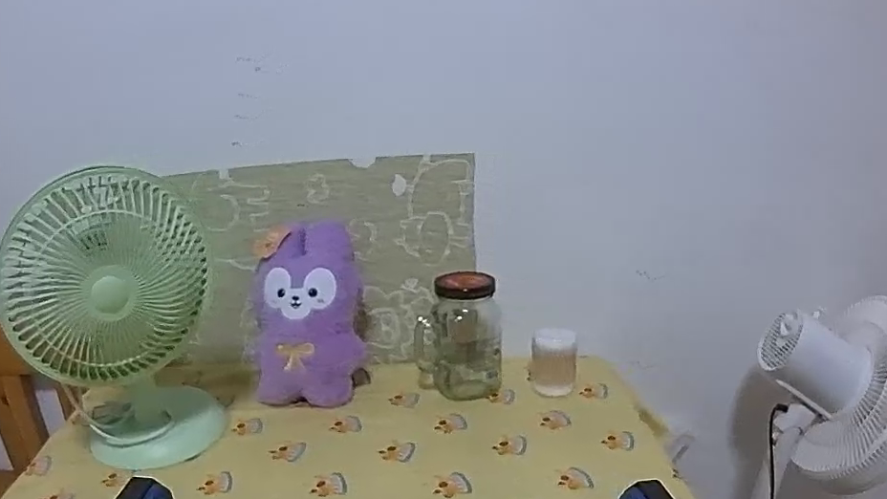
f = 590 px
[INFO] longest side of the purple plush toy @ [305, 288]: 223 mm
[INFO] the purple plush toy @ [305, 288] camera range: 699 mm
[INFO] the green desk fan @ [103, 271] depth (from camera): 481 mm
[INFO] width of the purple plush toy @ [305, 288]: 121 mm
